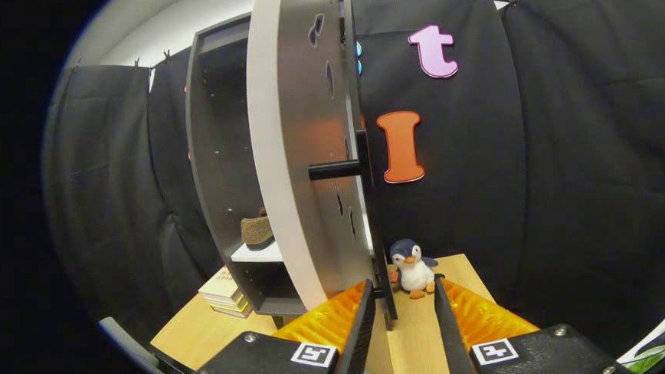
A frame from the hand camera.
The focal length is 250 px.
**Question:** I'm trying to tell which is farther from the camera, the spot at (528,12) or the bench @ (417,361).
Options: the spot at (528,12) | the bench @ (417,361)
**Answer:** the spot at (528,12)

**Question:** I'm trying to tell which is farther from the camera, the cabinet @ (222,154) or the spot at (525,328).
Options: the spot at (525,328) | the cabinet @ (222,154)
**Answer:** the cabinet @ (222,154)

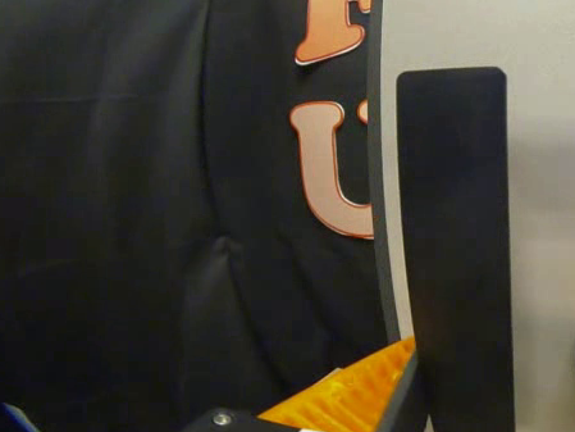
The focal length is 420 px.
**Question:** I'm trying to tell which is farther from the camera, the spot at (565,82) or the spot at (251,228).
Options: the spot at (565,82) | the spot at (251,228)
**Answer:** the spot at (251,228)

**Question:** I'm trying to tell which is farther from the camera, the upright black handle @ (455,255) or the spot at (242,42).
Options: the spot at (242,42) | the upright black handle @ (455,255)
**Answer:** the spot at (242,42)

